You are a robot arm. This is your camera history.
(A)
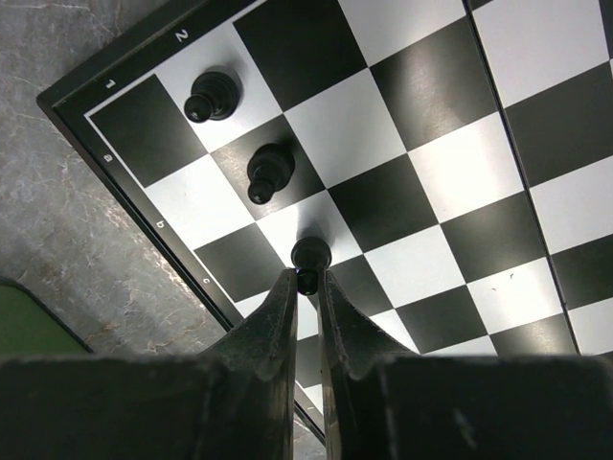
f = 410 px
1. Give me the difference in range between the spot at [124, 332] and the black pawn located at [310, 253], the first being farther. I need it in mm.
Approximately 70 millimetres
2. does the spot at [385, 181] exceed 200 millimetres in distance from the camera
No
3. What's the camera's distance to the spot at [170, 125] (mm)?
Approximately 146 millimetres
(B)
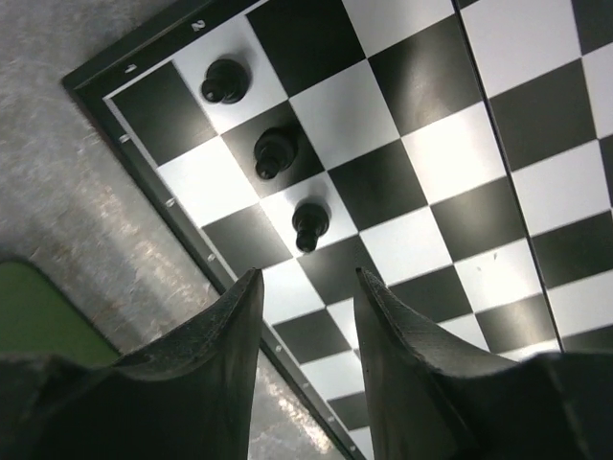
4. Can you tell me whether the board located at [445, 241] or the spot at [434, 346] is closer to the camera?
The spot at [434, 346]
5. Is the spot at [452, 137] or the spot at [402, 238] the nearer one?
The spot at [452, 137]
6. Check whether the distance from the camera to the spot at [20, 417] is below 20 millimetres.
No
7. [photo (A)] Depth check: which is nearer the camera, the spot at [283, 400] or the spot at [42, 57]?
The spot at [283, 400]
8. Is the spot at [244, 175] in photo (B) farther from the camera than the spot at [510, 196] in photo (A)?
Yes
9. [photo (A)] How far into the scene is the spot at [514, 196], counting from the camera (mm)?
Approximately 146 millimetres
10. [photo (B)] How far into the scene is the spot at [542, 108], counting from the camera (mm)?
Approximately 146 millimetres
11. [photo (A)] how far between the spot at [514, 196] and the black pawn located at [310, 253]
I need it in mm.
Approximately 77 millimetres
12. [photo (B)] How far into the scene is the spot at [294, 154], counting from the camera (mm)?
Approximately 162 millimetres
